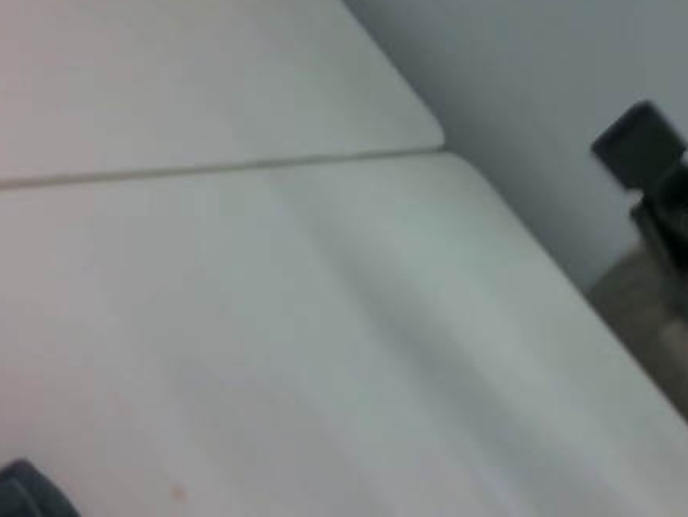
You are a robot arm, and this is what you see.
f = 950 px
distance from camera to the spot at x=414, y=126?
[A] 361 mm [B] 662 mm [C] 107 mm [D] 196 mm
B
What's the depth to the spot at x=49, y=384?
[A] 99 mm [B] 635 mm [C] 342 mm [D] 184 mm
C
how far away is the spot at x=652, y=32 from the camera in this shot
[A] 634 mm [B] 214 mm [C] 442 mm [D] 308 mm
A
